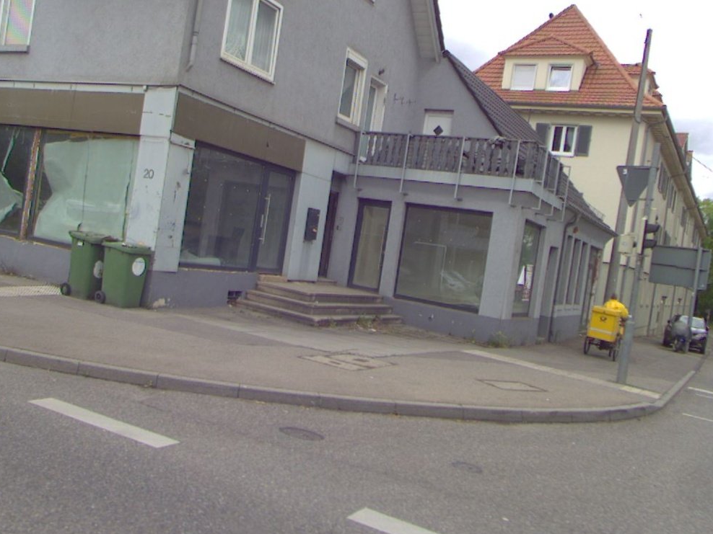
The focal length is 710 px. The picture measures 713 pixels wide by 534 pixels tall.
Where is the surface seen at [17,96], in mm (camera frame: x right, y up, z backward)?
(-6603, 3192, -13451)

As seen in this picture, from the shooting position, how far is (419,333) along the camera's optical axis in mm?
14790

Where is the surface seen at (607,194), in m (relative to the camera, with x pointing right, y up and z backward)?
(10.55, 2.96, -30.52)

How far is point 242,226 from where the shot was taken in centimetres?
1609

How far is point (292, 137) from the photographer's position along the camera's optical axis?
48.2ft

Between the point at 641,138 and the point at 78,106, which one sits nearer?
the point at 78,106

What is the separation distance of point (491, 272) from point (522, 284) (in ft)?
5.30

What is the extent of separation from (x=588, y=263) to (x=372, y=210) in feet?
30.8

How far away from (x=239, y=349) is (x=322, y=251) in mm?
10391

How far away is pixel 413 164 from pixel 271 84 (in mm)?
4081

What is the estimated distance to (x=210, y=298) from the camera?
13068mm

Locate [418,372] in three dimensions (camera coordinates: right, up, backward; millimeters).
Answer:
(790, -1282, -9158)

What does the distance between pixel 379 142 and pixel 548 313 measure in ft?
21.6

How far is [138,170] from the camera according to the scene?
11.9 meters

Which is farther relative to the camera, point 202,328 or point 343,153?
point 343,153

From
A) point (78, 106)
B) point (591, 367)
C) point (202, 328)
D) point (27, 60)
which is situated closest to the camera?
point (202, 328)

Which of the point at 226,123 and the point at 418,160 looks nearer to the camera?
the point at 226,123

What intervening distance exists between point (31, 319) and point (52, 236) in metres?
4.89

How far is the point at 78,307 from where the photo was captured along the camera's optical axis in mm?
10408

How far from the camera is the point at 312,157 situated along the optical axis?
15.5 metres

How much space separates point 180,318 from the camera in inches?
428

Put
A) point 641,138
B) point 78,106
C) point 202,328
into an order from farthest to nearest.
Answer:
point 641,138, point 78,106, point 202,328

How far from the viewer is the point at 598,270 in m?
25.5
